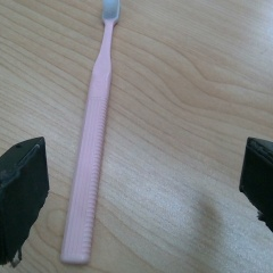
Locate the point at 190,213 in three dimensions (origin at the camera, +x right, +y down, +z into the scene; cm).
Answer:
(2.6, 3.8, 12.2)

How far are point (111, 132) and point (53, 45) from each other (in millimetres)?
83

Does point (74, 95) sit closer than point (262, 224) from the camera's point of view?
No

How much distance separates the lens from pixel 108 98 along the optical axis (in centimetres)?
15.2

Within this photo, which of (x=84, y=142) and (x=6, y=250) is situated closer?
(x=6, y=250)

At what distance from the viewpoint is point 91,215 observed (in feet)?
0.384

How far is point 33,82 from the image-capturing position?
157 millimetres

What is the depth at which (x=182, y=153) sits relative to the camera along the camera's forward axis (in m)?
0.138

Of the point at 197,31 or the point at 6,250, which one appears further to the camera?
the point at 197,31

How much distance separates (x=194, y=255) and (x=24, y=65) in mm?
153

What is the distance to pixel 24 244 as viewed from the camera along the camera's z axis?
0.112 metres

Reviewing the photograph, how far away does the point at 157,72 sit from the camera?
6.48 inches

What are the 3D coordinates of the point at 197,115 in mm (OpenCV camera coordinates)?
(36, -13, 150)

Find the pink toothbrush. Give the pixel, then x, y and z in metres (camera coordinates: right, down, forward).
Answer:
(95,136), at (-0.023, 0.000, 0.133)

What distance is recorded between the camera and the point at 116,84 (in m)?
0.159

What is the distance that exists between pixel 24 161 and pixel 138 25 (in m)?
0.149

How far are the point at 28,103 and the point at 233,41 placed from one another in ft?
0.485

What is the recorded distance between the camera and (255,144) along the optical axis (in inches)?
3.48
